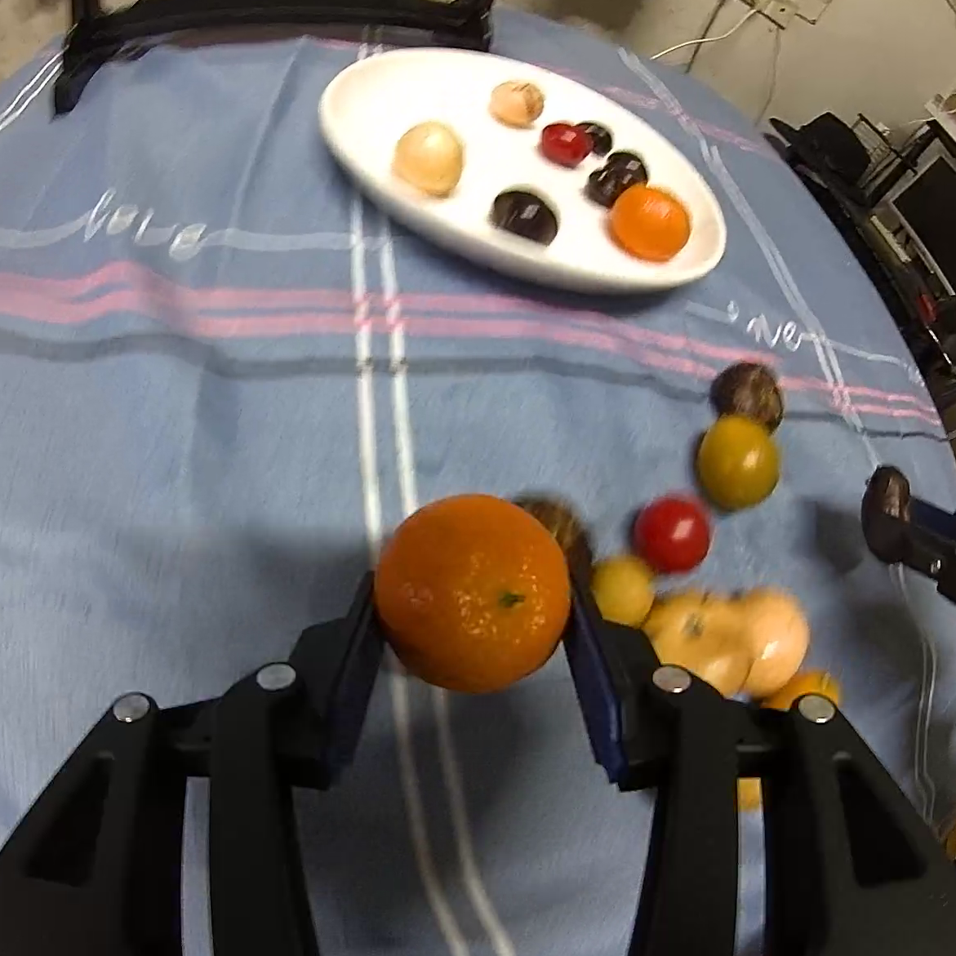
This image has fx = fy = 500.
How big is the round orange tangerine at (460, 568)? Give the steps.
Actual size ~ 4.3 cm
Endpoints: (426, 505), (522, 679)
Apparent size = sqrt((522 - 426)**2 + (679 - 505)**2) = 199 px
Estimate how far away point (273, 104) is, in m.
0.240
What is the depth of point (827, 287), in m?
0.337
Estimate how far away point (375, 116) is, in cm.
24.9
